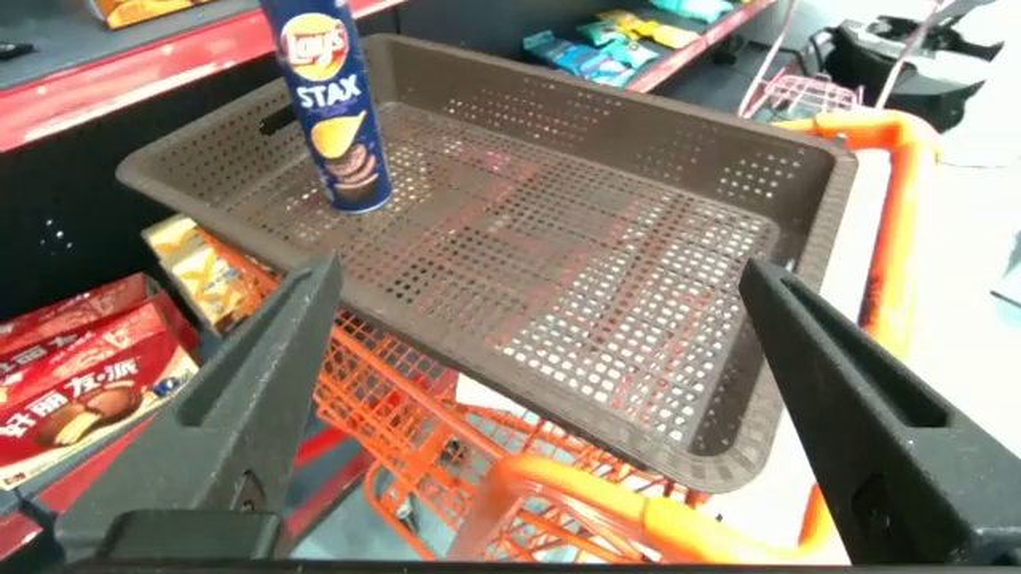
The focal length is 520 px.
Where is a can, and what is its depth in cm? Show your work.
Pixel: (321, 56)
Endpoints: (297, 111), (367, 89)
Size in the image = √((367 - 297)² + (111 - 89)²) = 73 px
True size ≈ 6.1 cm
Depth = focal length · true size / size in the image = 520 · 6.1 / 73 = 43.5 cm
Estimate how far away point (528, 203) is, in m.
0.521
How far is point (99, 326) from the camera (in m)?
0.645
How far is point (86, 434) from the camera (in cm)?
63.1
